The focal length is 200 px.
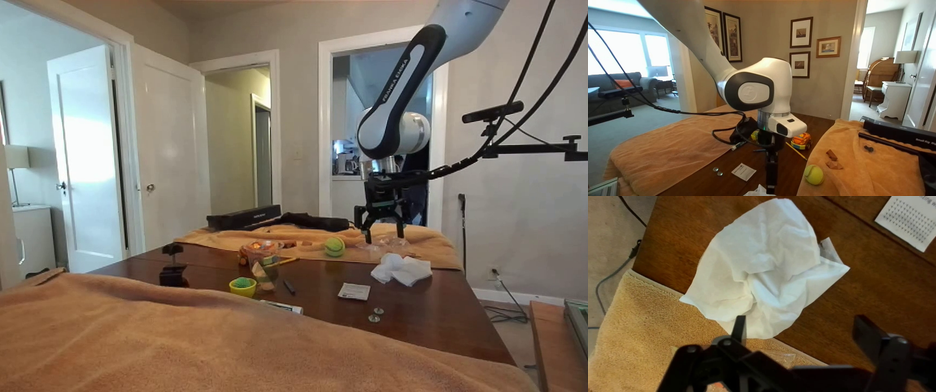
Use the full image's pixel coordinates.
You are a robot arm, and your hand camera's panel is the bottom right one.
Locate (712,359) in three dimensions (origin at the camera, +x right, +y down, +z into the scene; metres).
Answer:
(-0.028, 0.035, 0.110)

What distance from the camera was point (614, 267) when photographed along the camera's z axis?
110.2 centimetres

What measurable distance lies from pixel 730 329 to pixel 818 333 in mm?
110

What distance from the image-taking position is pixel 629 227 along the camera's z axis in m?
1.02

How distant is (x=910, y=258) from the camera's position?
0.22 metres

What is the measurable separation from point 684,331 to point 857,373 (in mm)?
235

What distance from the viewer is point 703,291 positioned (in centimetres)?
23.4

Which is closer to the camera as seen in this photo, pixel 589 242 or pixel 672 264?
pixel 672 264

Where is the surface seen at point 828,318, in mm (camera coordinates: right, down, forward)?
(81, 29, 246)

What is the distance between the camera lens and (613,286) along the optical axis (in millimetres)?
1140

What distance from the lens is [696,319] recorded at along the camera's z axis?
26.2cm

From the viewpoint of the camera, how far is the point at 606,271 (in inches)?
43.96

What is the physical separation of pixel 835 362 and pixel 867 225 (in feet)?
0.56

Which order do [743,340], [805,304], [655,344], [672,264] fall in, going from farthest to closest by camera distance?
[655,344]
[672,264]
[805,304]
[743,340]

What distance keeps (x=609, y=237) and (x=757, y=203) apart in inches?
46.43

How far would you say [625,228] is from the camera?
3.373 feet
